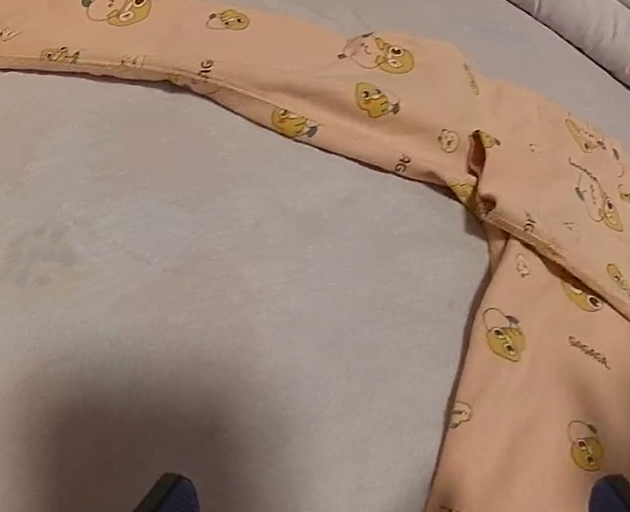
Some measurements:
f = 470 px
how far away is point (492, 28) from the shirt at (558, 457)
A rough figure will do. Tell me briefly.
=> Roughly 393 mm.
Length of the straight line joining point (316, 433) and point (87, 251)? A rough figure will do. Tell me briefly.
=> 111 mm
How far does the camera sit from point (503, 346)? A rough figure will do. Answer in a sentence.
=> I'd say 191 mm.
